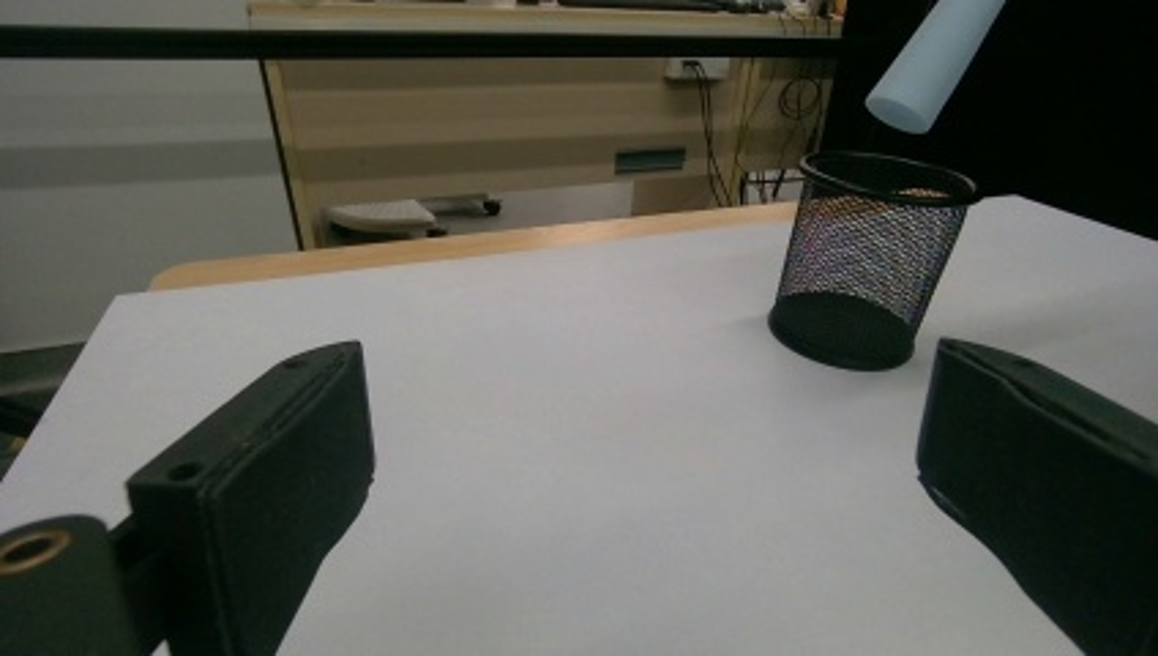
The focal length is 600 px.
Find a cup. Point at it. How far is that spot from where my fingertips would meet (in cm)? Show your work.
Where the fingertips would meet: pixel (630, 367), depth ≈ 11.4 cm
Cup: pixel (886, 203), depth ≈ 28.3 cm
Forward = object depth - fingertip depth = 28.3 - 11.4 = 16.9 cm
Right of the fingertips ≈ 13.7 cm
Down from the fingertips ≈ -6.7 cm
Total distance = √(forward² + right² + down²) = √(16.9² + 13.7² + (-6.7)²) = 22.8 cm
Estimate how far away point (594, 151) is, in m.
1.555
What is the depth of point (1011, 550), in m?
0.078
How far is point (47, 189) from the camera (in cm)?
111.0
